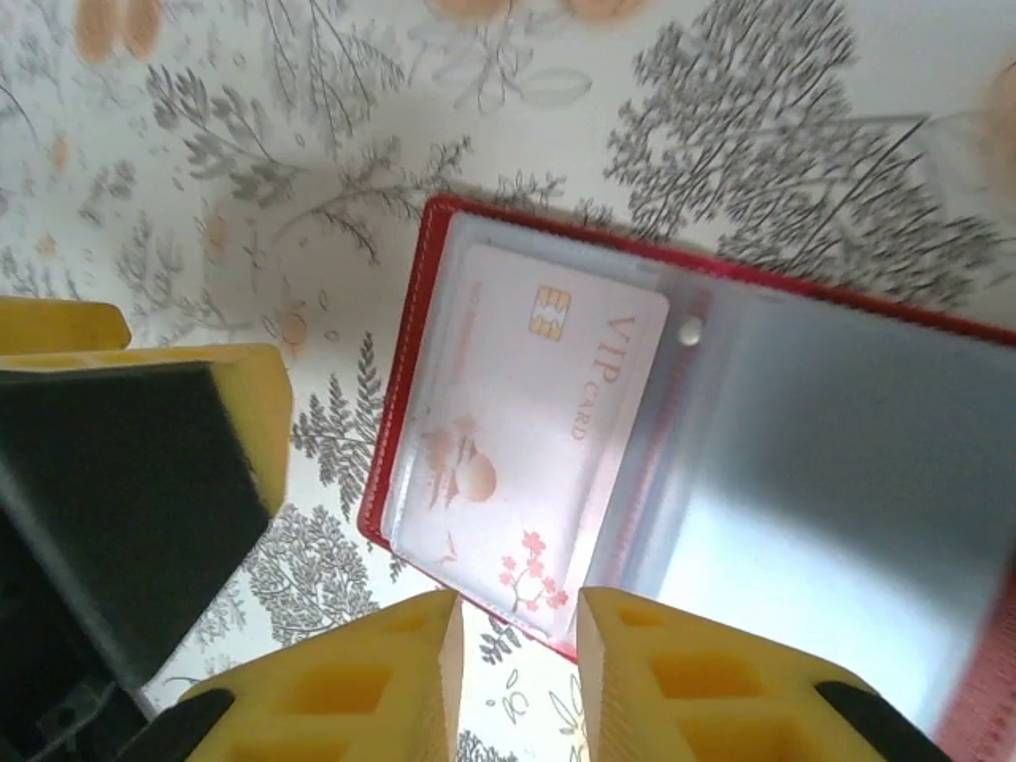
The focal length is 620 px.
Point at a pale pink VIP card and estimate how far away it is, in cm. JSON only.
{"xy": [545, 350], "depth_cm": 16.0}
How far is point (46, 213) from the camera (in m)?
0.312
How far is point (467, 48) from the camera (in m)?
0.169
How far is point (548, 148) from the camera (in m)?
0.157
